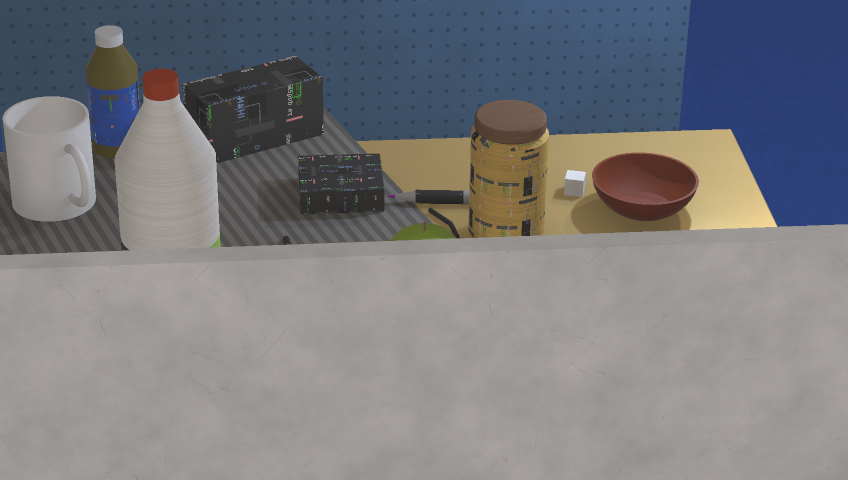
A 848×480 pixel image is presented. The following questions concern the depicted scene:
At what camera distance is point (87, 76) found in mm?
2143

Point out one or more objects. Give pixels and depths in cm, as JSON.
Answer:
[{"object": "bottle", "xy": [111, 91], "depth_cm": 213.6}, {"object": "mug", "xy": [49, 158], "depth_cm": 202.1}]

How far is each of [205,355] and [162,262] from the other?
3.39 inches

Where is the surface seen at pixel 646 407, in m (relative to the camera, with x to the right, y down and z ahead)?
(0.173, 0.130, 1.515)

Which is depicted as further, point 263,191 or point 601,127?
point 601,127

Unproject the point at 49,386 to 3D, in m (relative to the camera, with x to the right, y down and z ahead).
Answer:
(-0.279, 0.109, 1.453)

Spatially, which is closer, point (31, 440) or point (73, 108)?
point (31, 440)

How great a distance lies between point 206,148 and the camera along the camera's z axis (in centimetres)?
169.2

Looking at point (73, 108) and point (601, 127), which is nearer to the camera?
point (73, 108)

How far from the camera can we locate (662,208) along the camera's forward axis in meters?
2.04

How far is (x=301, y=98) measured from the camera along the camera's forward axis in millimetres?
2193

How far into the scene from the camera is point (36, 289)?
1.41m

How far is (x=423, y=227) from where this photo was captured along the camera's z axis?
75.08 inches

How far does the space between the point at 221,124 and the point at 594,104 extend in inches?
23.80

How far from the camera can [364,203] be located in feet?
6.82

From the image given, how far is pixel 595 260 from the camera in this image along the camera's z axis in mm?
1440

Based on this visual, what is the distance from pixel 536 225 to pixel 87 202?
46.8cm

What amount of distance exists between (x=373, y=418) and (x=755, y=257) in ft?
1.03
